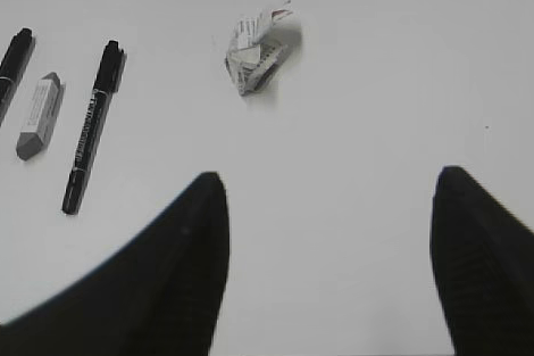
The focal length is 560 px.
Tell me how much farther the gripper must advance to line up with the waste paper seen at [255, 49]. 305 millimeters
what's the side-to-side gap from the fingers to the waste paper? Left: 55 millimeters
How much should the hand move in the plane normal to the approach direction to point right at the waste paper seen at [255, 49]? Left: 55 millimeters, down: 71 millimeters
